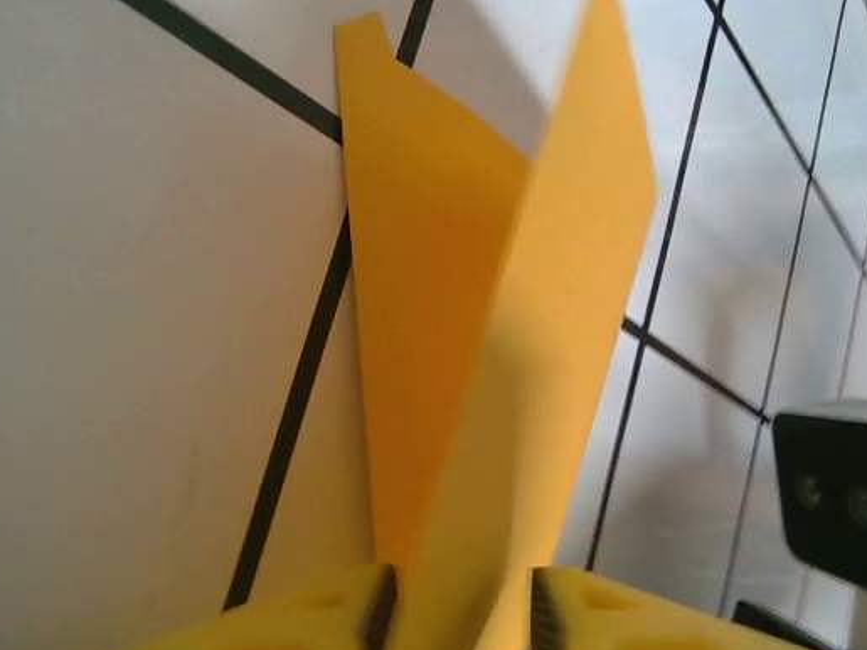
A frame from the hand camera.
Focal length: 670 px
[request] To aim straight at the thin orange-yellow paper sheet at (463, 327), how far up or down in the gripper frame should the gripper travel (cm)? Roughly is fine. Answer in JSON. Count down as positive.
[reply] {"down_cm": -2}
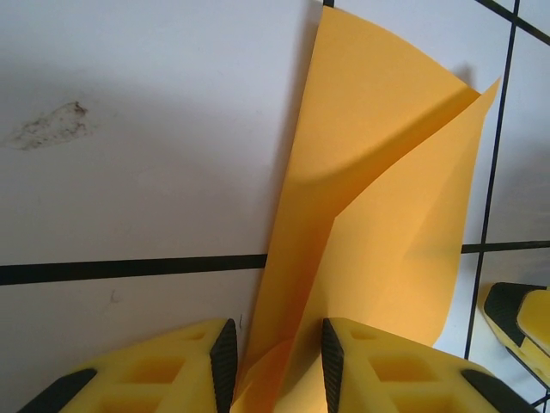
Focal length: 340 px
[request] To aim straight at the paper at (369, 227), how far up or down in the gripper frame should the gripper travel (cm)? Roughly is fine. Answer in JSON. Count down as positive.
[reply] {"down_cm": -2}
